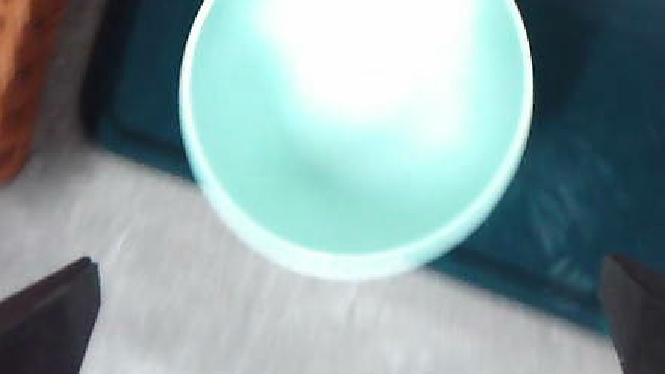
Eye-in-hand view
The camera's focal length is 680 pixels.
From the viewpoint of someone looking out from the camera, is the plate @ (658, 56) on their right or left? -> right
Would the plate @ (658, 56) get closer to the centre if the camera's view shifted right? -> yes
